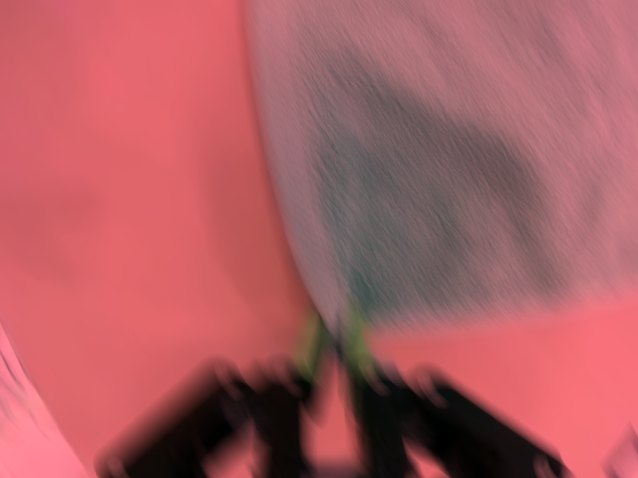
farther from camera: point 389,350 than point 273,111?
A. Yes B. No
A. Yes
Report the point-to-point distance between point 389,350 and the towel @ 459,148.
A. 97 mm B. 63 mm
A. 97 mm
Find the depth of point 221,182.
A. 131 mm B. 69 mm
A. 131 mm
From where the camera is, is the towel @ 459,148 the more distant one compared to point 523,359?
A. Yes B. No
B. No
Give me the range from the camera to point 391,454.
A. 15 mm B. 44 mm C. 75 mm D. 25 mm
C. 75 mm
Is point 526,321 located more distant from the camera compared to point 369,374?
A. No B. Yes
B. Yes
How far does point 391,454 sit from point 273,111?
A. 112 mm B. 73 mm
A. 112 mm
